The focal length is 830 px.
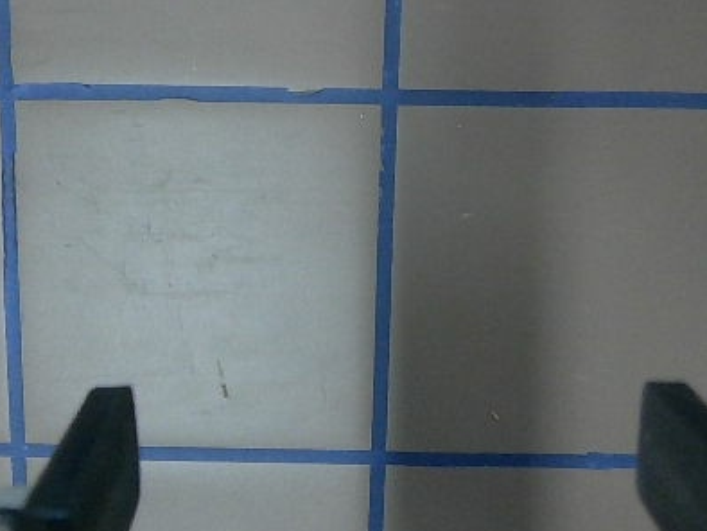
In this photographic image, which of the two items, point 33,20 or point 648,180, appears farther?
point 648,180

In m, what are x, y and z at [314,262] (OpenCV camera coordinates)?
(-0.024, -0.002, 0.520)

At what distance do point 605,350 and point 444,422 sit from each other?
0.111 metres

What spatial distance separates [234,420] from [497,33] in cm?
29.2

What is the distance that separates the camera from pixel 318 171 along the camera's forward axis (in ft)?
1.672

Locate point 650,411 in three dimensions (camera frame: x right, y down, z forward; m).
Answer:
(0.048, 0.024, 0.140)

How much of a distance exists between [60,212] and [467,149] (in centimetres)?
25.5

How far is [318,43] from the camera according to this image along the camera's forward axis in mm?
495

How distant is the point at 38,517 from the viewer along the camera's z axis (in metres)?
0.106

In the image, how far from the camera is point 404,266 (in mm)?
522

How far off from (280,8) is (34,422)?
304 mm

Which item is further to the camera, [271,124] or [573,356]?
[573,356]

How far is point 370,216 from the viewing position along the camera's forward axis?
20.29 inches

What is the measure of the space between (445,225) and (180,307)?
0.571 feet

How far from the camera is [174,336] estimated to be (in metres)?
0.525

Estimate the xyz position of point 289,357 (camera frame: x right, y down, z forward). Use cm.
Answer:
(-4.0, 5.8, 52.9)

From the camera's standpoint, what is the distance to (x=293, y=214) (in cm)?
51.4

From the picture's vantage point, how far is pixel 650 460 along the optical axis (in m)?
0.140

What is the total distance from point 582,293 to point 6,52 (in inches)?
15.16

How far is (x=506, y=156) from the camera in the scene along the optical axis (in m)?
0.512
